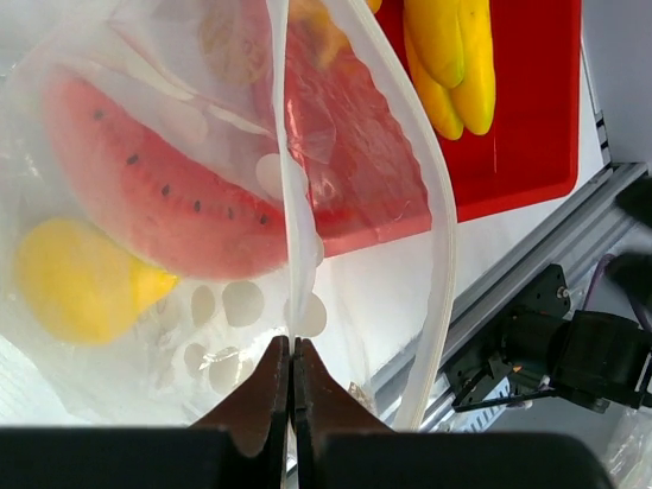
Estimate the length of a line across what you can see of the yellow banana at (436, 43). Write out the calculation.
Actual span ~ 3.6 cm
Edges: (415, 45), (463, 42)
Apparent span = sqrt((463 - 415)**2 + (45 - 42)**2) = 48 px
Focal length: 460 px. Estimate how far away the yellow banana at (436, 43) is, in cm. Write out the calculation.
Depth = focal length * actual span / apparent span = 460 * 3.6 / 48 = 34.5 cm
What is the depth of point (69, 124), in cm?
28.2
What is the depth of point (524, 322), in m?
0.491
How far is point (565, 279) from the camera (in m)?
0.565
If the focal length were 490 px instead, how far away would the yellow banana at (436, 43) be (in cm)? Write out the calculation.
Depth = focal length * actual span / apparent span = 490 * 3.6 / 48 = 36.8 cm
